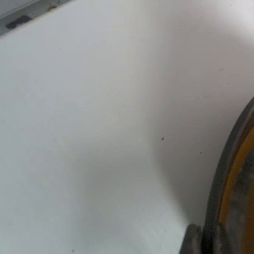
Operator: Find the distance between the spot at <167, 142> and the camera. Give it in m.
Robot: 0.137 metres
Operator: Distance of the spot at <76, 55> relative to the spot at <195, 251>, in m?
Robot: 0.096 metres
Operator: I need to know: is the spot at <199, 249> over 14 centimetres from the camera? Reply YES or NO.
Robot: NO
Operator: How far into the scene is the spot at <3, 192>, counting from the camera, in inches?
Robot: 4.9 inches
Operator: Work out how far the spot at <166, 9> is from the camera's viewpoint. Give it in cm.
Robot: 13.8 centimetres
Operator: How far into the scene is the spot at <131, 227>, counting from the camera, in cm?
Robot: 13.3 centimetres
